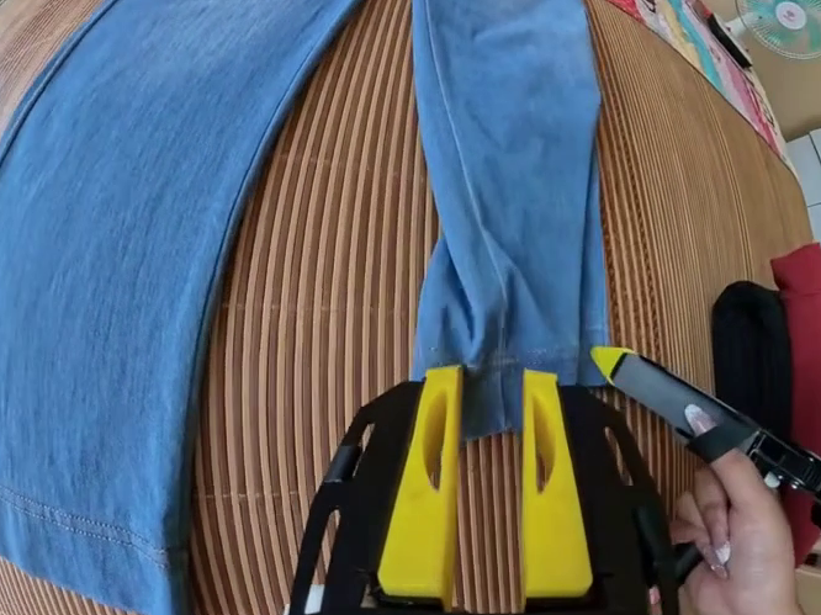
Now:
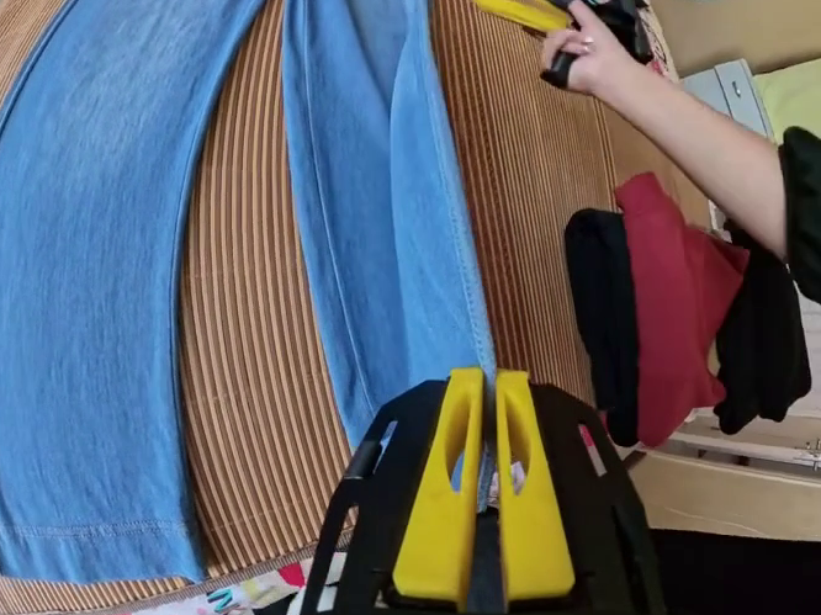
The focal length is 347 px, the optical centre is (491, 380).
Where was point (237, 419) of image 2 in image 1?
[271, 437]
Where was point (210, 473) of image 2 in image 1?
[216, 505]
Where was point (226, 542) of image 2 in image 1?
[223, 603]
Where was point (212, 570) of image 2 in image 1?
out of view
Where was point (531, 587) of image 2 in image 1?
on the gripper
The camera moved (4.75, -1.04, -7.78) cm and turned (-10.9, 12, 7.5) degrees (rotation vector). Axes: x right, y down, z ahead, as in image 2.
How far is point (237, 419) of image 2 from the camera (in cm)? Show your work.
Same point in image 1: (271, 437)
Lens distortion: too large to triangulate
Depth ≈ 19.2 cm
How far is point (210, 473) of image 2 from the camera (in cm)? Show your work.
Same point in image 1: (216, 505)
Lens distortion: too large to triangulate
Depth ≈ 17.9 cm
